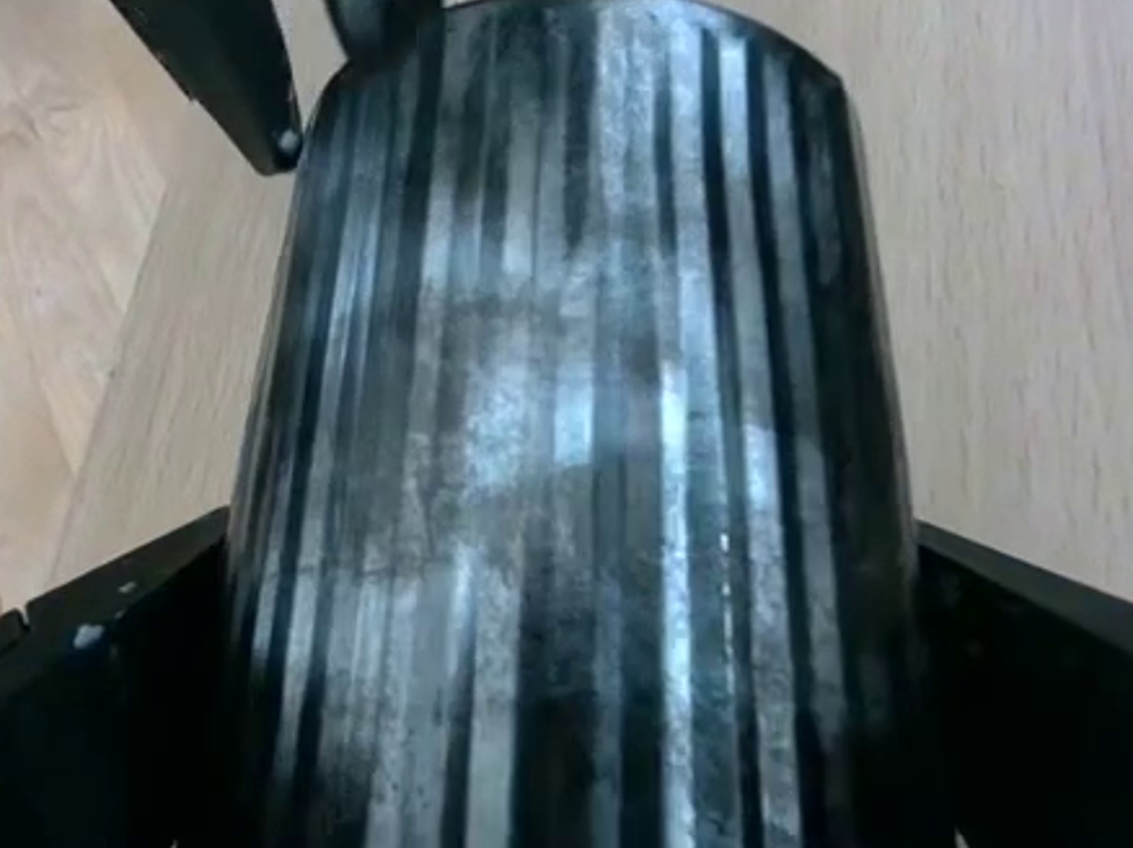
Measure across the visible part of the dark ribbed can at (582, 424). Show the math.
Physical size ~ 6.4 cm
Endpoints: (249, 424), (896, 424)
Size in the image = 896 - 249 = 647 px
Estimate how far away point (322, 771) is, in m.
0.064
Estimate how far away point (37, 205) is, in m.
0.409
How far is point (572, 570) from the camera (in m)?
0.064
